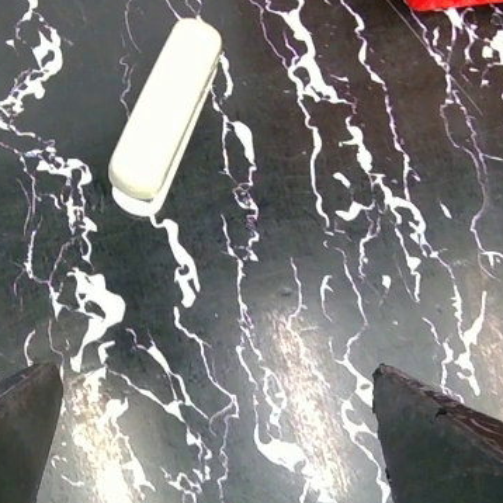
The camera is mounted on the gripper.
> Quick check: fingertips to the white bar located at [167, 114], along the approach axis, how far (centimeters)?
17.1 cm forward.
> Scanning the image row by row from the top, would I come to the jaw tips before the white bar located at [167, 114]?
No.
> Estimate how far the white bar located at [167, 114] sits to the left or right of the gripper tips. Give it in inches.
1.0 in left, roughly.
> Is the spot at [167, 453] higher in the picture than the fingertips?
No.
